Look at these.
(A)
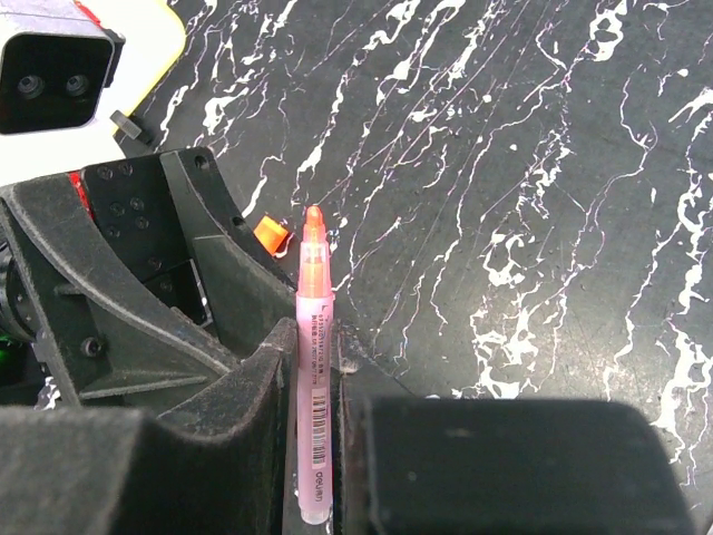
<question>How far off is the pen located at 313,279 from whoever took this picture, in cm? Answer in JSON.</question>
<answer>{"result_cm": 14.0}</answer>
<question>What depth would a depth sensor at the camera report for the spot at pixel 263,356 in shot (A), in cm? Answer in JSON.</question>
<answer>{"result_cm": 10.8}</answer>
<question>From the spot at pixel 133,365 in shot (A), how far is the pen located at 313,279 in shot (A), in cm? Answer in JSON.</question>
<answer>{"result_cm": 8.2}</answer>
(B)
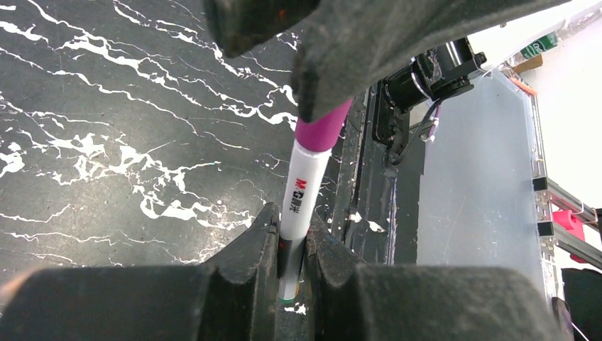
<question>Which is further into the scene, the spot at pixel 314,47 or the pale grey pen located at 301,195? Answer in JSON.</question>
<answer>{"result": "pale grey pen located at 301,195"}</answer>
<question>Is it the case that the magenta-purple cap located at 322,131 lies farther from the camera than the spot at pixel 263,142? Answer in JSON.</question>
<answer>{"result": false}</answer>
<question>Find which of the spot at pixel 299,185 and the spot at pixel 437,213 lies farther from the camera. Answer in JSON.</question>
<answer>{"result": "spot at pixel 437,213"}</answer>
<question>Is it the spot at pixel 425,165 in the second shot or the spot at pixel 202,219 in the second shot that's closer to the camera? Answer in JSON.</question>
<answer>{"result": "spot at pixel 202,219 in the second shot"}</answer>
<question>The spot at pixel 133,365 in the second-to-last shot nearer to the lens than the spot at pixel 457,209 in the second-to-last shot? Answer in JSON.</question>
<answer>{"result": true}</answer>
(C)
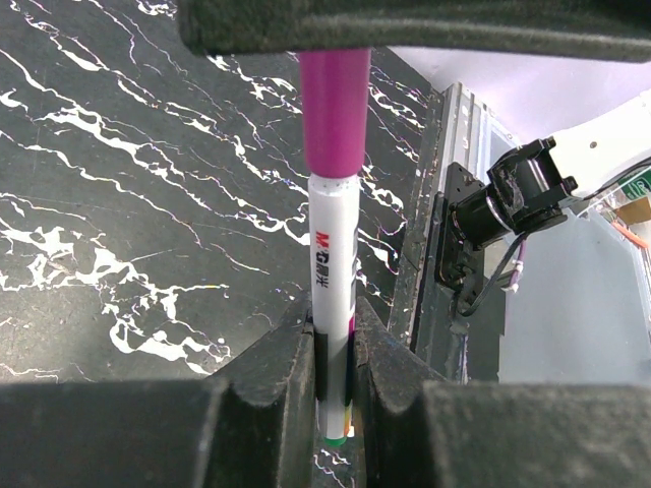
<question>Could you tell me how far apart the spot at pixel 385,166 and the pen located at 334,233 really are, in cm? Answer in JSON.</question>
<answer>{"result_cm": 44.8}</answer>
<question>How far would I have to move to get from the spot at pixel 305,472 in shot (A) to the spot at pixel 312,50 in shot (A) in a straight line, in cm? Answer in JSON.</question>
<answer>{"result_cm": 40.7}</answer>
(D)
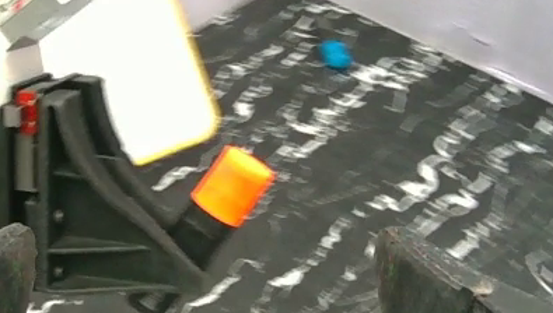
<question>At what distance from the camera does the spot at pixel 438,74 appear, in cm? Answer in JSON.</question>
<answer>{"result_cm": 72.4}</answer>
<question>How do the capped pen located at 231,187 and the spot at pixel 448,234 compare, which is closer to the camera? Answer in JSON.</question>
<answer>{"result": "capped pen located at 231,187"}</answer>
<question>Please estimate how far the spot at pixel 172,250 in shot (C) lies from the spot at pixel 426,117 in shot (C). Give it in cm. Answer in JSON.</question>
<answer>{"result_cm": 43.3}</answer>
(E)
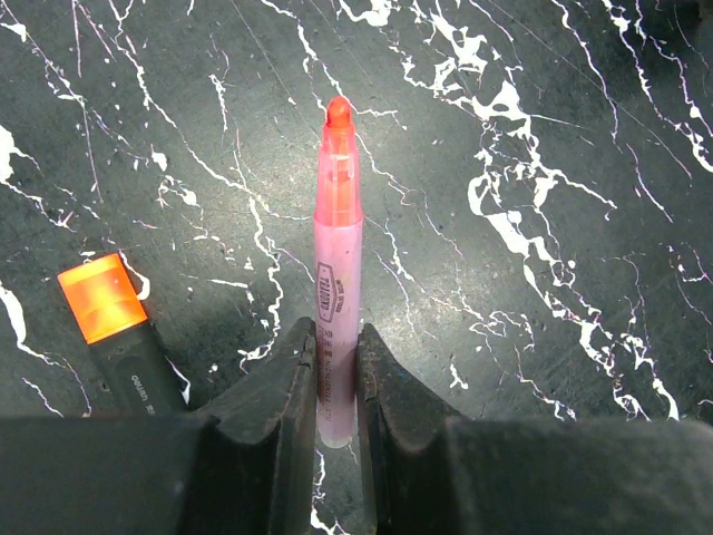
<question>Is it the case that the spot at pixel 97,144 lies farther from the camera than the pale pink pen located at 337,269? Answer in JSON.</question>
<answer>{"result": true}</answer>
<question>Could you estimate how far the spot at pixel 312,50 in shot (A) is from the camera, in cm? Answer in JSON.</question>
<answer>{"result_cm": 45.6}</answer>
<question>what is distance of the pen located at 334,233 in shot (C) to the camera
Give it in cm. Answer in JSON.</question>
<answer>{"result_cm": 8.7}</answer>
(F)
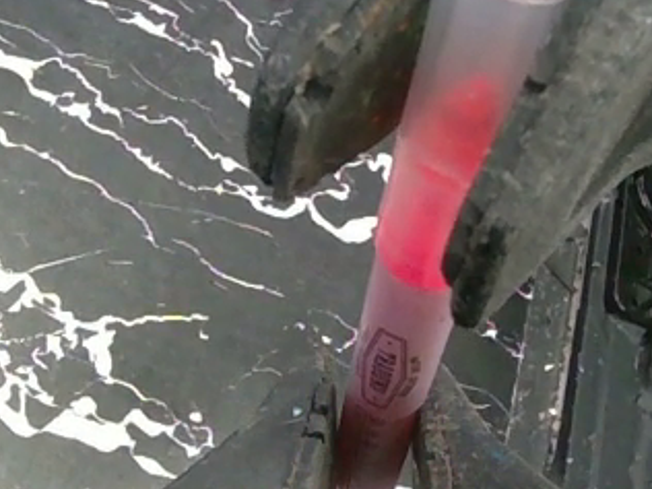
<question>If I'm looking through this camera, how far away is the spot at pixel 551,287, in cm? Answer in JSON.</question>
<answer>{"result_cm": 48.7}</answer>
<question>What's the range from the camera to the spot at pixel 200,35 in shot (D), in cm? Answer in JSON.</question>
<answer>{"result_cm": 82.3}</answer>
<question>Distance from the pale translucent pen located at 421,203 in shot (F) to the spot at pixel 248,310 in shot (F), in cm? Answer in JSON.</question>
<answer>{"result_cm": 30.7}</answer>
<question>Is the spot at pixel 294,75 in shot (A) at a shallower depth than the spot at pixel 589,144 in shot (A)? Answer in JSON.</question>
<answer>{"result": false}</answer>
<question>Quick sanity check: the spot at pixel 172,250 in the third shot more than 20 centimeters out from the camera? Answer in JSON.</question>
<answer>{"result": true}</answer>
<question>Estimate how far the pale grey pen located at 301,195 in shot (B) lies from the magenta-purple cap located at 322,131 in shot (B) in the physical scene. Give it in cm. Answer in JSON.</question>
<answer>{"result_cm": 2.6}</answer>
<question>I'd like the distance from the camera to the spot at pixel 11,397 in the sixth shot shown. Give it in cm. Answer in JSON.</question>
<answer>{"result_cm": 32.5}</answer>
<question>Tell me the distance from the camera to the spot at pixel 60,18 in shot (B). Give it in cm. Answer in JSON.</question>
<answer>{"result_cm": 28.8}</answer>
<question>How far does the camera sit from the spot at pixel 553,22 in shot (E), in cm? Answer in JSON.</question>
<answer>{"result_cm": 27.0}</answer>
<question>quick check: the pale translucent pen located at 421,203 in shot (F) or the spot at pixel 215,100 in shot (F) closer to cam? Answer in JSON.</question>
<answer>{"result": "pale translucent pen located at 421,203 in shot (F)"}</answer>
